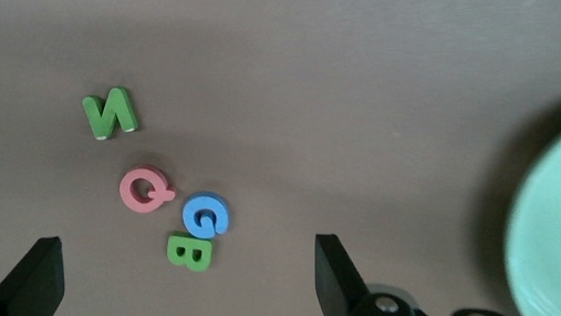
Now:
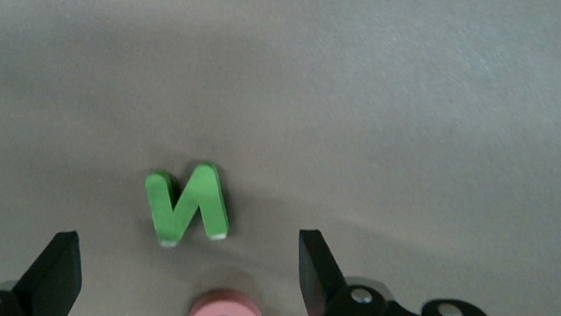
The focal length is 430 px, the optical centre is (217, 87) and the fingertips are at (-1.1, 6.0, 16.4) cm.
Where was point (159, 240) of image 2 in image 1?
[96, 136]
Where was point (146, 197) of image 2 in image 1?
[84, 111]
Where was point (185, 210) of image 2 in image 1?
[108, 116]
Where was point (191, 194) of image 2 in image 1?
[110, 106]
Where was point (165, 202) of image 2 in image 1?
[96, 113]
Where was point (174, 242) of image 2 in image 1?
[104, 137]
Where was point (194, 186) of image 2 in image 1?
[111, 101]
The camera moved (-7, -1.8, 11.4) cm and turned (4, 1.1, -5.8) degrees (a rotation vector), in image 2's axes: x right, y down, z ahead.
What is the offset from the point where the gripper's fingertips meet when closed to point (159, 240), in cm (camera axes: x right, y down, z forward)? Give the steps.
In image 1: (96, 136)
Lens distortion: small
Without the rotation = (96, 136) rotated by (-4, -1.1, 5.8) degrees = (80, 154)
Disparity in y = 154 − 240 = -86 px
Pixels from centre = 154 − 87 = 67 px
Depth = (focal length × move down − pixels from centre × move ahead) / disparity = (430 × (-1.8) − 67 × 11.4) / (-86) = (-774 − 763.8) / (-86) = -1537.8 / (-86) = 17.9 cm
Right of the camera = (x − centre x) × depth / focal length = (159 − 217) × 17.9 / 430 = -2.4 cm
Down from the camera = (y − centre y) × depth / focal length = (240 − 87) × 17.9 / 430 = 6.4 cm
Offset = (right, down, depth) − fingertips = (-2.4, 6.4, 17.9) − (-1.1, 6.0, 16.4) = (-1.3, 0.4, 1.5) cm
If I closed now, would that point be between the fingertips? maybe
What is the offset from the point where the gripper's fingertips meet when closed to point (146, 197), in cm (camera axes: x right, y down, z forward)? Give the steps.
In image 1: (84, 111)
Lens distortion: small
Without the rotation = (84, 111) rotated by (-4, -1.1, 5.8) degrees = (71, 127)
Disparity in x = 71 − 146 = -75 px
Pixels from centre = 71 − 217 = -146 px
Depth = (focal length × move right − pixels from centre × move ahead) / disparity = (430 × (-7) − (-146) × 11.4) / (-75) = (-3010 − (-1664.4)) / (-75) = -1345.6 / (-75) = 17.9 cm
Right of the camera = (x − centre x) × depth / focal length = (146 − 217) × 17.9 / 430 = -3.0 cm
Down from the camera = (y − centre y) × depth / focal length = (197 − 87) × 17.9 / 430 = 4.6 cm
Offset = (right, down, depth) − fingertips = (-3.0, 4.6, 17.9) − (-1.1, 6.0, 16.4) = (-1.9, -1.4, 1.5) cm
If I closed now, would that point be between the fingertips? no
